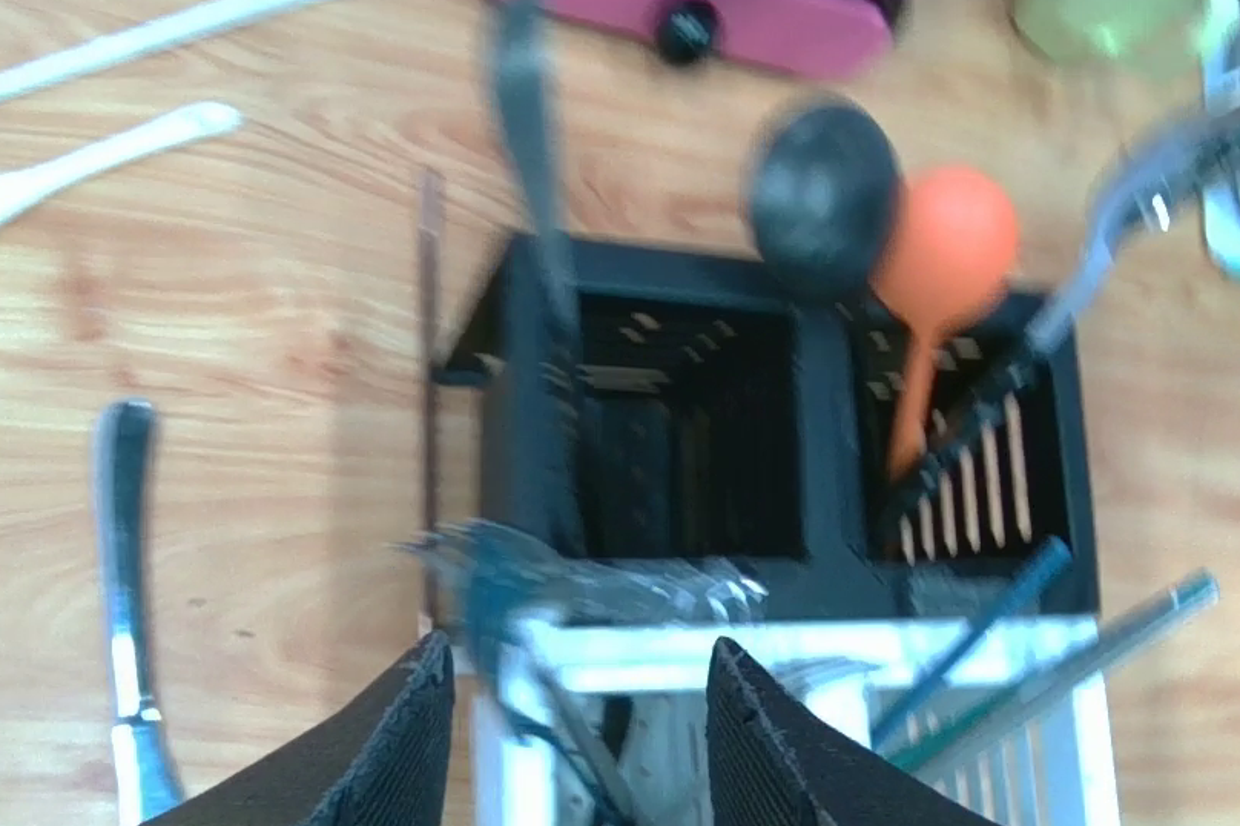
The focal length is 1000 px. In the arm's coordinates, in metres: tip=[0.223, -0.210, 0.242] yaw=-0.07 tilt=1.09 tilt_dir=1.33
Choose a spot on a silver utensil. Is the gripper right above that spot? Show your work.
Silver utensil: at (122, 455)
Going straight down, the gripper lands at: (390, 702)
Error right in the picture ≈ -0.099 m
Error up in the picture ≈ 0.085 m
Picture right, in the arm's axes = (cos(yaw), sin(yaw)) = (cos(-0.07), sin(-0.07)) = (0.998, -0.070)
Picture up, in the arm's axes = (-sin(yaw), cos(yaw)) = (0.070, 0.998)
Move = error right × picture right + error up × picture up = -0.099 × (0.998, -0.070) + 0.085 × (0.070, 0.998) = (-0.093, 0.092) m
New position = tip + move = (0.223, -0.210) + (-0.093, 0.092) = (0.130, -0.118) m
Length of the move = √((-0.093)² + 0.092²) = 0.131 m
Lined up (within 0.02 m)? 0.131 ≥ 0.02, so no
